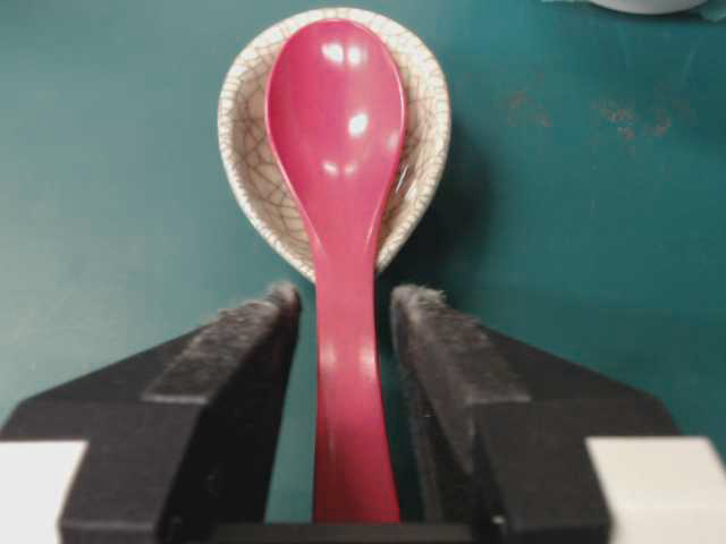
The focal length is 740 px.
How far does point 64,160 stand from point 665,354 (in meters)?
0.19

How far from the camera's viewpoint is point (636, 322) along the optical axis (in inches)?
7.94

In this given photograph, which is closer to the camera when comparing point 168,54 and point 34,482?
point 34,482

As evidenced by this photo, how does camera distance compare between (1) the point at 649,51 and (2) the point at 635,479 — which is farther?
(1) the point at 649,51

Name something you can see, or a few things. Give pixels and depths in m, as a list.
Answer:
- spoon (339,146): 0.210 m

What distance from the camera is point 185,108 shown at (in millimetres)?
247

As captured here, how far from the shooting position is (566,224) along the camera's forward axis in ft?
0.72

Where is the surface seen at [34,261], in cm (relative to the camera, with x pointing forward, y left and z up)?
(22.0, 9.7, 0.6)

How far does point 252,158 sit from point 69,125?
7.4 cm

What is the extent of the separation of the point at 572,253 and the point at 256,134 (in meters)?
0.10

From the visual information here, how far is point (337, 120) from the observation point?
0.700 feet

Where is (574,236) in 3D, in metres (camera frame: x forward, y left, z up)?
(0.217, -0.064, 0.014)

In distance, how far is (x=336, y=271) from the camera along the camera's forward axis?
184mm

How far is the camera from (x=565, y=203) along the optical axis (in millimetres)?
223

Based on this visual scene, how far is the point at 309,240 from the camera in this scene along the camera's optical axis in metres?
0.20

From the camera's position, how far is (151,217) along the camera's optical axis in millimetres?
226

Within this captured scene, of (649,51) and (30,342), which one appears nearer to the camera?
(30,342)

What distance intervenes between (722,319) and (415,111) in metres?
0.10
